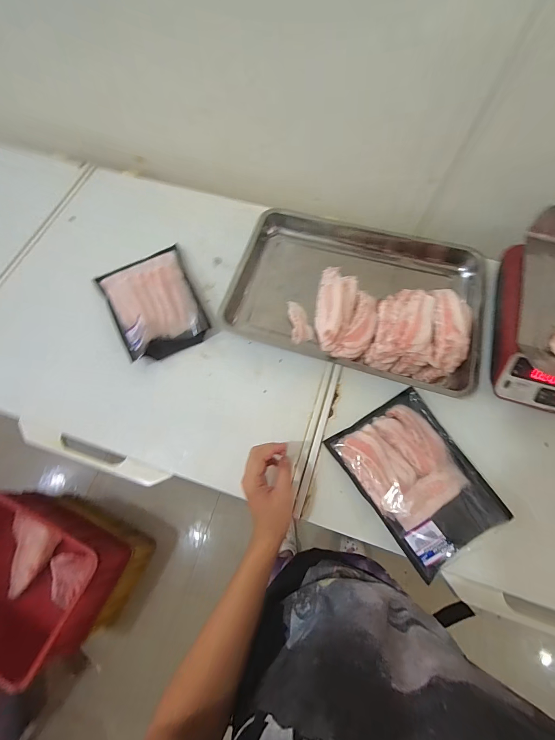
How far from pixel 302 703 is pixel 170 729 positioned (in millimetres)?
209

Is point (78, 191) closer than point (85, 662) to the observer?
Yes

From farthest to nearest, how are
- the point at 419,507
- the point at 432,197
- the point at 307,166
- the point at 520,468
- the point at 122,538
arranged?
1. the point at 122,538
2. the point at 307,166
3. the point at 432,197
4. the point at 520,468
5. the point at 419,507

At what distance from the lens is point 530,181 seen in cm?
66.2

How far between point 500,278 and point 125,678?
1.861 meters

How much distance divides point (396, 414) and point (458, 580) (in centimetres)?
26.4

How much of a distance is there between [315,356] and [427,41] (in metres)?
0.584

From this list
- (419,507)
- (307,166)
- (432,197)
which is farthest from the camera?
(307,166)

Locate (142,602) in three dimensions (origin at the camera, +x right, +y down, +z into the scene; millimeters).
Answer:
(-565, 972, 1328)

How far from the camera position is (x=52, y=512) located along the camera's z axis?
1.166m

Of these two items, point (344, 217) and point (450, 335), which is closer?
point (450, 335)

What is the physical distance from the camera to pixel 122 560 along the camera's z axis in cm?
113.4

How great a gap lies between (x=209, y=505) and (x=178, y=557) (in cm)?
24.3

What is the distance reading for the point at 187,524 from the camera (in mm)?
1404

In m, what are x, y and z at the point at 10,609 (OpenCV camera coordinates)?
(-0.937, 0.839, 1.114)

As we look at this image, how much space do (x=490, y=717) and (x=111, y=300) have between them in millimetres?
750

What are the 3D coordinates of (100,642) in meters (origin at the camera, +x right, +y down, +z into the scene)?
(-0.689, 1.061, 1.235)

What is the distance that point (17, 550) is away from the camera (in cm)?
114.1

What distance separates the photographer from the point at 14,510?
113.3cm

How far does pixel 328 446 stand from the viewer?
564 millimetres

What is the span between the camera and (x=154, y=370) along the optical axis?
61.0cm

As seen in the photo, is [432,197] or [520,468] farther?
[432,197]

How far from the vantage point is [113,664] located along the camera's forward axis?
124.7 centimetres
